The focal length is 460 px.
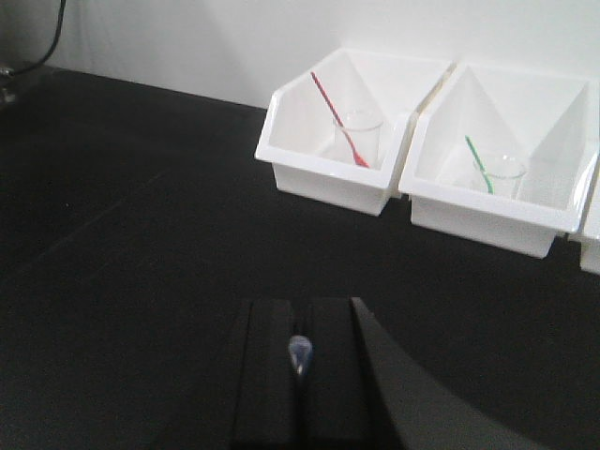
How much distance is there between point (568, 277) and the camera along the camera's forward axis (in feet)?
1.395

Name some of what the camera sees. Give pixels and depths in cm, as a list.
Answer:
- bench (113,235): 49.2 cm

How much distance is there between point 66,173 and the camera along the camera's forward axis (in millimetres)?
603

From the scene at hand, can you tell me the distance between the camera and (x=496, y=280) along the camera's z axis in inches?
16.70

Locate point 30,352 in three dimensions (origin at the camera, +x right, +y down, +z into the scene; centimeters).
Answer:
(-21.5, 11.3, 36.8)

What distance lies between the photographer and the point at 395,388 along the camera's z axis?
77 mm

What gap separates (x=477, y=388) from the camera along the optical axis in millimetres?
337

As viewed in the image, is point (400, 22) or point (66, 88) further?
point (66, 88)

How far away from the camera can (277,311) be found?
111 mm

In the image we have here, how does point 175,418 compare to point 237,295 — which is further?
point 237,295

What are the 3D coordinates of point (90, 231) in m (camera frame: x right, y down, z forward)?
(-0.227, 0.023, 0.500)

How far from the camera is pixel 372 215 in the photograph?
51.1cm

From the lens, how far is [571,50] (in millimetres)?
525

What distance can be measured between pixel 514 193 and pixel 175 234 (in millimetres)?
351

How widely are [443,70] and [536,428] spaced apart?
1.339 ft

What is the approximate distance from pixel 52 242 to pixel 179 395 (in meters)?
0.248

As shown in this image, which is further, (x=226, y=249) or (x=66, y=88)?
(x=66, y=88)

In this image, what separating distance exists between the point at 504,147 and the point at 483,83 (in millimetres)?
87
